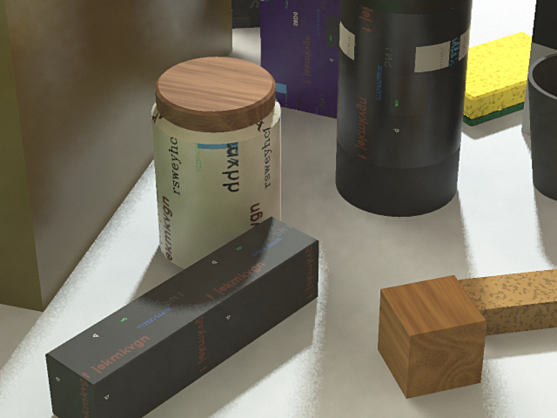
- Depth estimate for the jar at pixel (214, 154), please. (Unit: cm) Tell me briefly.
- 82.3 cm, roughly.
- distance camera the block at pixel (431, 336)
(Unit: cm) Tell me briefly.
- 76.1 cm, roughly.
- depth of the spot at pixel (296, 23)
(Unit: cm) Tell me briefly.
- Depth: 102.3 cm.
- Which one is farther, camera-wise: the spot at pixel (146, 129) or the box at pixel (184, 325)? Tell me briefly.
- Looks like the spot at pixel (146, 129).
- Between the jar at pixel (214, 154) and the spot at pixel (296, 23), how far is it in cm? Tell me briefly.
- It comes to 23.4 cm.
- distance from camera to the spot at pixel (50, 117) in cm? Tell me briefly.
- Roughly 81.4 cm.
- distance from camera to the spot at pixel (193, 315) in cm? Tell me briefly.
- I'd say 77.5 cm.
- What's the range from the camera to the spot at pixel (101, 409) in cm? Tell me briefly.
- I'd say 73.7 cm.
